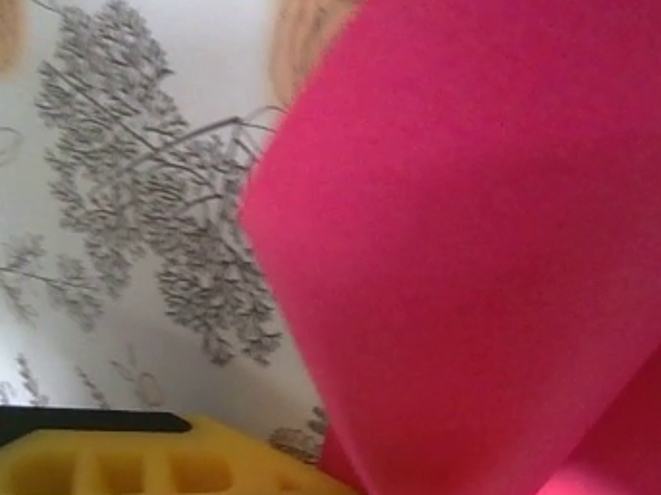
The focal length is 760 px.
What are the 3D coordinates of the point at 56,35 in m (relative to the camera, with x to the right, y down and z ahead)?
(-0.054, -0.042, 0.150)

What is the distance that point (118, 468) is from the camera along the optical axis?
0.399 ft

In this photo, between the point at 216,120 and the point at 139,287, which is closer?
the point at 216,120

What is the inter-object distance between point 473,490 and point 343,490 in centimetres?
3.3

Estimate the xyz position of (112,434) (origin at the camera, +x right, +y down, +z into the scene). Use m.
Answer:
(-0.036, 0.031, 0.126)

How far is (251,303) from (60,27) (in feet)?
0.223

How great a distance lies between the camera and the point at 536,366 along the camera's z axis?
0.265ft

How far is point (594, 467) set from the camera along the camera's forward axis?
0.307 feet

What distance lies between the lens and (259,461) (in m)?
0.125

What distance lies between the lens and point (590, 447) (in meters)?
0.093

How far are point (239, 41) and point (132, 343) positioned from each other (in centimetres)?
7.4

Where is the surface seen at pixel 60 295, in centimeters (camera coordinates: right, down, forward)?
(-6.3, 1.1, 17.6)

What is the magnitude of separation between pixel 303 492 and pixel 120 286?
6.3 centimetres

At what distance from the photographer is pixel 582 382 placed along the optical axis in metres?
0.080

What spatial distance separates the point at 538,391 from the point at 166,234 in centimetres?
8.4

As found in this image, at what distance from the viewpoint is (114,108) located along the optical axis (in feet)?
0.473

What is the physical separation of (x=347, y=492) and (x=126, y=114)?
0.080m

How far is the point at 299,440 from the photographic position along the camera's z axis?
13.4 cm

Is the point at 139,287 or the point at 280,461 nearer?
the point at 280,461

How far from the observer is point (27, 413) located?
5.02 inches
